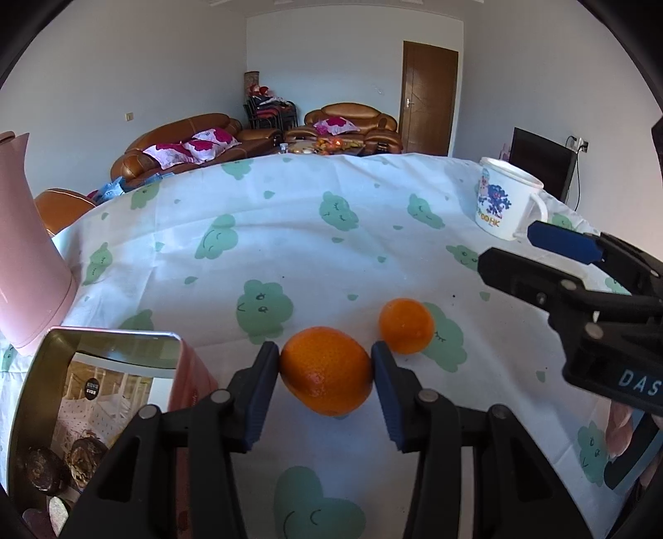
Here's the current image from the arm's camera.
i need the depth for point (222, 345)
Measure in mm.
About 162 mm

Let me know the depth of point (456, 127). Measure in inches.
About 122.0 in

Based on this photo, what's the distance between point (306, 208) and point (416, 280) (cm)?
About 15.8 cm

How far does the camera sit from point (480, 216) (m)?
About 0.298 m

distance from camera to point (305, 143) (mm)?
About 2062 mm

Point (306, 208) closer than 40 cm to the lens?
Yes

